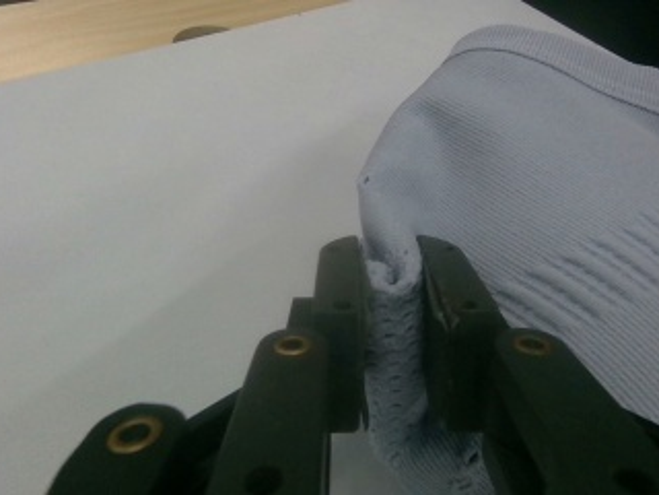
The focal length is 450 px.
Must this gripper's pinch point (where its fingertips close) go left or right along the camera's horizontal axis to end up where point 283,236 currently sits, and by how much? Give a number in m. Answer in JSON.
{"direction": "left", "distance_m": 0.031}

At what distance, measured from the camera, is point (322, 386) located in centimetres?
6.2

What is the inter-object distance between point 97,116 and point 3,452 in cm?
13.2

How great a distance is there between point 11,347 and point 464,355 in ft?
0.403

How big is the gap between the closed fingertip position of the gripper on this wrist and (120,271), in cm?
8.8

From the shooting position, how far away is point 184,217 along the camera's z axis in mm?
165

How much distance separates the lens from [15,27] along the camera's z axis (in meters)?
0.251

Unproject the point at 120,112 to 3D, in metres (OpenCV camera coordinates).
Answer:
(-0.089, -0.058, 0.193)

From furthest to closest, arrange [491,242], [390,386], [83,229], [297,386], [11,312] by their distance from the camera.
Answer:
[83,229] > [11,312] > [491,242] > [390,386] > [297,386]

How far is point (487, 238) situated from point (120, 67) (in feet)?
0.623

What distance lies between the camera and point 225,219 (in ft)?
0.551

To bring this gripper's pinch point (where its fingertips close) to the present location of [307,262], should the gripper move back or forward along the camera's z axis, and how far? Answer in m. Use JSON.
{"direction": "forward", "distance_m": 0.049}

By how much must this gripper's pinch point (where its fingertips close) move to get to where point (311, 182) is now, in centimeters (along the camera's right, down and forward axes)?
(-2.1, -3.5, 7.5)

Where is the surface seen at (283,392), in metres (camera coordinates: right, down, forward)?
(-0.006, 0.020, 0.061)

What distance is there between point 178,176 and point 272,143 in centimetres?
4.5

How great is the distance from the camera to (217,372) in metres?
0.132

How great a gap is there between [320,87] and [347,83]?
0.017 metres

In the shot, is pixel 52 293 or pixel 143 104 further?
pixel 143 104

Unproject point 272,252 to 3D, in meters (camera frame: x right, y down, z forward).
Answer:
(-0.020, 0.002, 0.162)

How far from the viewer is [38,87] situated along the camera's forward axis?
193 mm

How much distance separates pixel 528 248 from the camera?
0.103 m

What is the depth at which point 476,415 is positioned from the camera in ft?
0.246

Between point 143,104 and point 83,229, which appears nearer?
point 83,229

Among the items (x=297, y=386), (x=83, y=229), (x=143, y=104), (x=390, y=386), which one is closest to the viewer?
(x=297, y=386)

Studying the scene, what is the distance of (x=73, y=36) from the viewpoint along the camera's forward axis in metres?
0.255

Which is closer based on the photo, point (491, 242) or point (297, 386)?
point (297, 386)

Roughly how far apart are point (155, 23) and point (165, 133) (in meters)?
0.132
